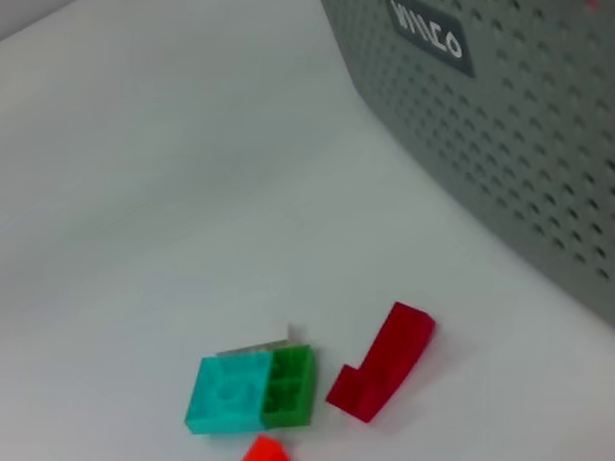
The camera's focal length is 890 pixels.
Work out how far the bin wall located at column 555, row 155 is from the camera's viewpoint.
10.6 inches

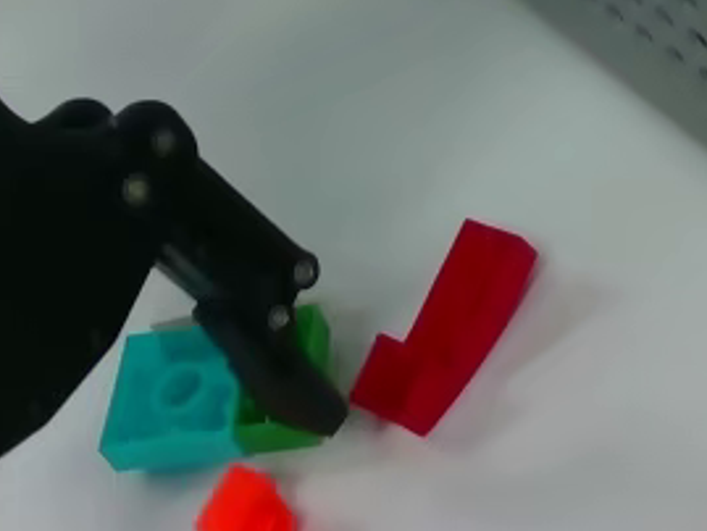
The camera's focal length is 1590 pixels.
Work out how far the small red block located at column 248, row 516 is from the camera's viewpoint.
12.5 inches

